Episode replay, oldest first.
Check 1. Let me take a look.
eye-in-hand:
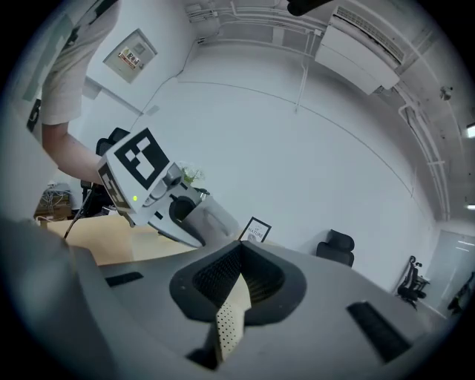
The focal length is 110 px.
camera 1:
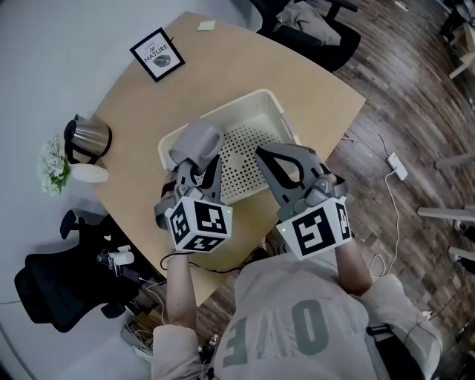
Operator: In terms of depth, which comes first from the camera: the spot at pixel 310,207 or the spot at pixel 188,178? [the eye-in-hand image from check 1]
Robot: spot at pixel 188,178
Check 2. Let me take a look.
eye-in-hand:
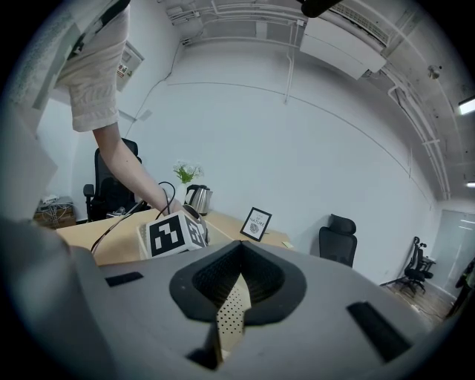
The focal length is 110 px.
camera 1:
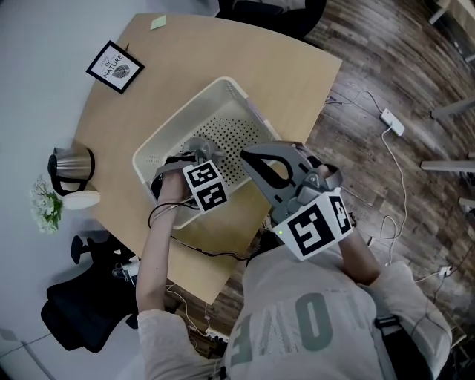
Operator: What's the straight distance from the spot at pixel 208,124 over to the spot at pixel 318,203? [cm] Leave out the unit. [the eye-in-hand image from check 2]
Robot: 136.6
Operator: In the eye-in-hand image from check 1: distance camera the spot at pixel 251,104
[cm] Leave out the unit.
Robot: 99.5
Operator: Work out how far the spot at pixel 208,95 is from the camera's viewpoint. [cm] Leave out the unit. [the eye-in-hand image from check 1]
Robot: 106.0
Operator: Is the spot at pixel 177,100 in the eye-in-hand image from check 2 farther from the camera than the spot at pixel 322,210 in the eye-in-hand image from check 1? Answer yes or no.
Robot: yes
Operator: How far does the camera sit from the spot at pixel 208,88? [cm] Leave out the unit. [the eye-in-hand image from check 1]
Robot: 106.4
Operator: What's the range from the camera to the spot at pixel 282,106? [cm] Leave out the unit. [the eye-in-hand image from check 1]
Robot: 95.1
